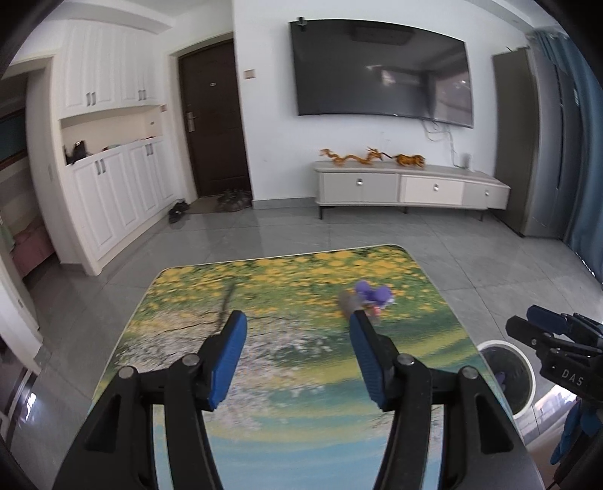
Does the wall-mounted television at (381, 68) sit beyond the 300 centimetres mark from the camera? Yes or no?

no

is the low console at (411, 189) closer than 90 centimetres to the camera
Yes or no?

no

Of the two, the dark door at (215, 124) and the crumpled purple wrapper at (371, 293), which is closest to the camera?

The crumpled purple wrapper, by the look of it.

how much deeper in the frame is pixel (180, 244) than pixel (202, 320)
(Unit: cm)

Estimated 132 centimetres.

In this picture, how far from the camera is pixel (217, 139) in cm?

It's roughly 237 centimetres from the lens.

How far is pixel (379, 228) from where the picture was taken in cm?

Roughly 161 centimetres from the viewpoint.

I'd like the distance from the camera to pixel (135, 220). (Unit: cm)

That's 185 centimetres.

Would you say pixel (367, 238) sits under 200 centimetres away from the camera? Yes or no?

yes

